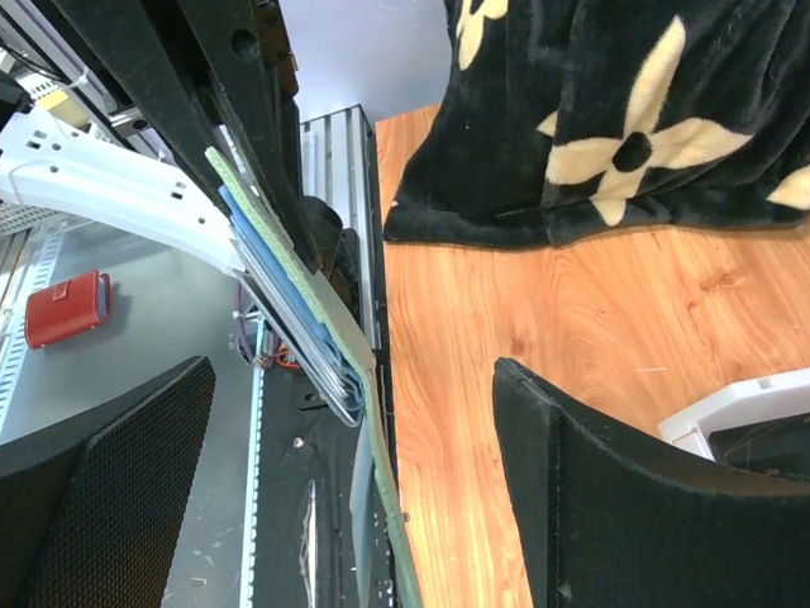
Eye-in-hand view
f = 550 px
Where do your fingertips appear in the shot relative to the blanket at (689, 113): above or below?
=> below
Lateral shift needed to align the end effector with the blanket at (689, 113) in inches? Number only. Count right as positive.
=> 9.2
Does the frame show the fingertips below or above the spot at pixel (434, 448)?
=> above
